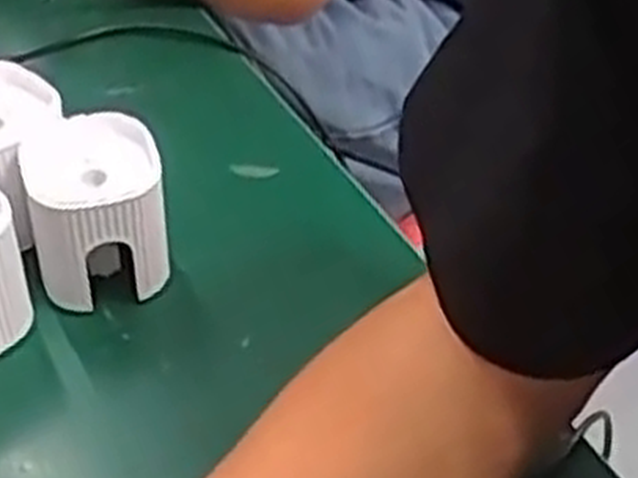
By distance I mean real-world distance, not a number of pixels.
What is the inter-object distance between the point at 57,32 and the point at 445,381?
353 millimetres

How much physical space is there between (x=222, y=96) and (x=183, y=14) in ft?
0.264

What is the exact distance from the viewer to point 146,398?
1.544 feet

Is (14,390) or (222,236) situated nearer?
(14,390)

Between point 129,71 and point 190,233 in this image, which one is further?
point 129,71

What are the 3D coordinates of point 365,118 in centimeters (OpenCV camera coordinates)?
(3.3, -8.5, 82.3)

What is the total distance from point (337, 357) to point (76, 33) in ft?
1.033

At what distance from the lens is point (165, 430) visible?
460mm

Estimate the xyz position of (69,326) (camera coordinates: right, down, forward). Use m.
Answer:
(-0.106, 0.037, 0.495)

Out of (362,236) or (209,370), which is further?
(362,236)

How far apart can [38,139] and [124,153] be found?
0.036 m

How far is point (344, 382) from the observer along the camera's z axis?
1.254 ft

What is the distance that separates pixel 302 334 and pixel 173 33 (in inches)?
9.12

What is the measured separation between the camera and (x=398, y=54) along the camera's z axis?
809mm

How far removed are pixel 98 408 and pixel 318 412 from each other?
0.422 ft

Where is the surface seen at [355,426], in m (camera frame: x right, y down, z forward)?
(0.012, 0.060, 0.367)

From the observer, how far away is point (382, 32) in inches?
31.80

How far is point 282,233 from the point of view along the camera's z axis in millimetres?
542

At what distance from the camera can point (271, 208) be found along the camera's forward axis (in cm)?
55.7

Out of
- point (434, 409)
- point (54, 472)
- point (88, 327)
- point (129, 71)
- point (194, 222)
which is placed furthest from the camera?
point (129, 71)

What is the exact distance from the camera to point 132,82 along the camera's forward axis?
60.9cm

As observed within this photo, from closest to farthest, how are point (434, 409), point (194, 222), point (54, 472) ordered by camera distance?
point (434, 409) → point (54, 472) → point (194, 222)

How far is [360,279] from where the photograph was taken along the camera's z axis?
0.514m
